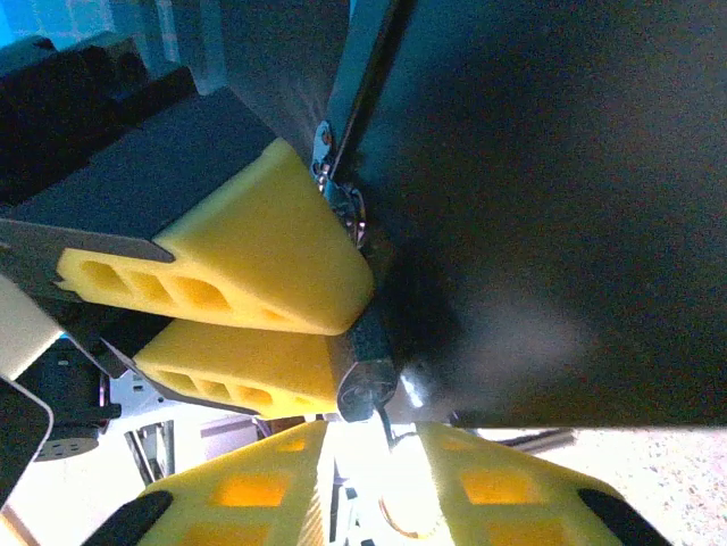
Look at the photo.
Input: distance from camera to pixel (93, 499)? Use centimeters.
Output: About 420.8 cm
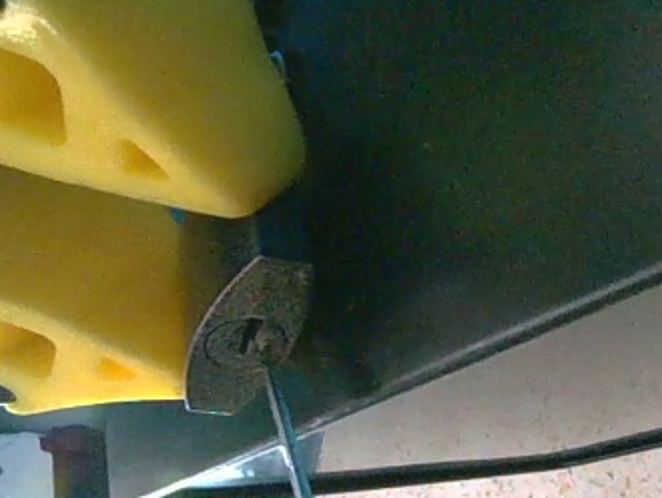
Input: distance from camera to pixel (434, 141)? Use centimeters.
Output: About 9.3 cm
